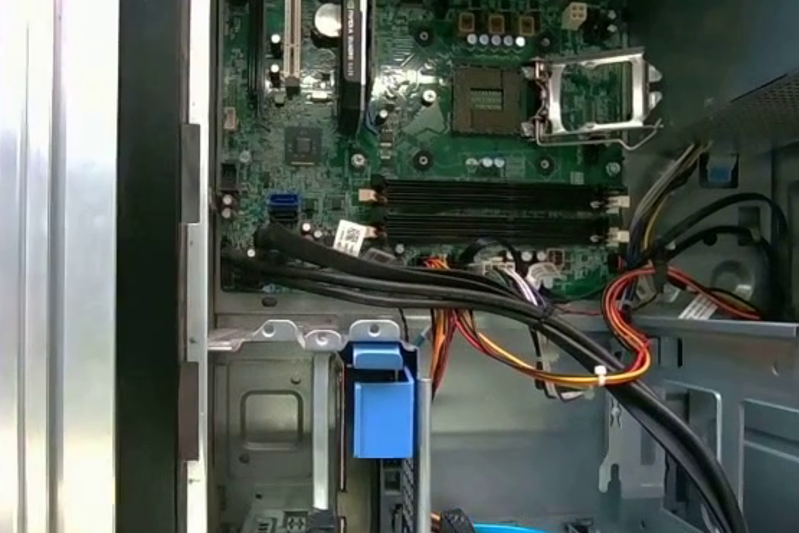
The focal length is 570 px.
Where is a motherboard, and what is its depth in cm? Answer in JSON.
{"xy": [382, 88], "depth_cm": 33.8}
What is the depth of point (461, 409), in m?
0.359
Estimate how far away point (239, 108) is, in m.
0.331
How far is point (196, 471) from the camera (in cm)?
18.3
